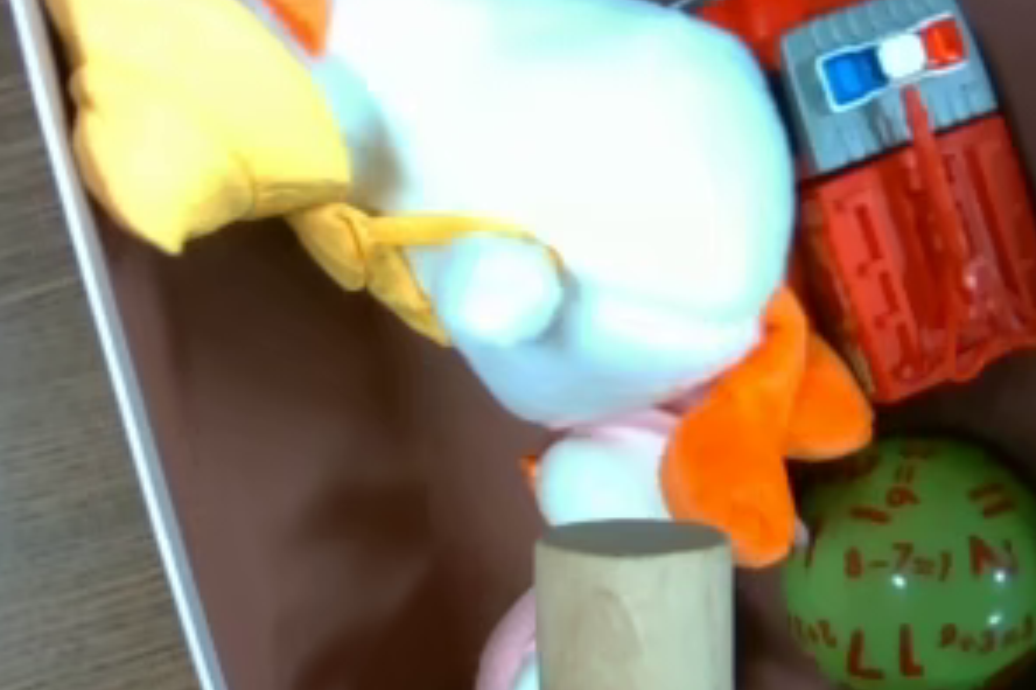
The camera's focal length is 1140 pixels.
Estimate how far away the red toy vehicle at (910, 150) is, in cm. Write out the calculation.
Physical size ≈ 4.4 cm
Edges: (801, 195), (999, 114)
Size in the image = √((999 - 801)² + (195 - 114)²) = 214 px
Depth = focal length × physical size / size in the image = 1140 × 4.4 / 214 = 23.4 cm
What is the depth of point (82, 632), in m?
0.264
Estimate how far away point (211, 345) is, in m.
0.258
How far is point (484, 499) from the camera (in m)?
0.281
